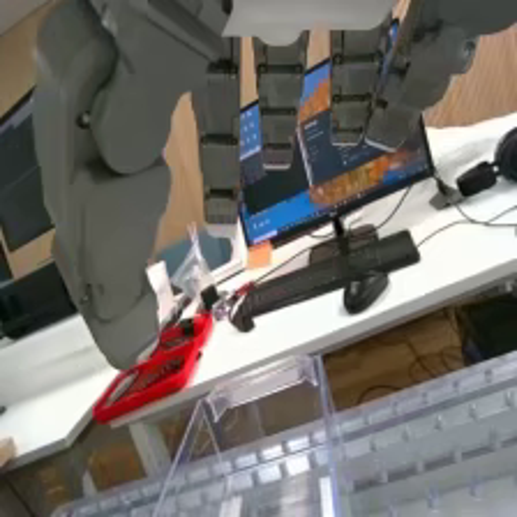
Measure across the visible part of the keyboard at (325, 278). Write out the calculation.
Real size ≈ 44.0 cm
Opposite edges: (235, 315), (412, 243)
Apparent size = √((412 − 235)² + (315 − 243)²) = 191 px
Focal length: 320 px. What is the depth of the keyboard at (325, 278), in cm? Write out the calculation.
Distance = focal length × real size / apparent size = 320 × 44.0 / 191 = 73.7 cm
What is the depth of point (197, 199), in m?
2.734
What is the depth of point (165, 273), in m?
1.254
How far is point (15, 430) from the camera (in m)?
0.793
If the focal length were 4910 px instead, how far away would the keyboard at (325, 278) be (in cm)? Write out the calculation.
Distance = focal length × real size / apparent size = 4910 × 44.0 / 191 = 1131.1 cm
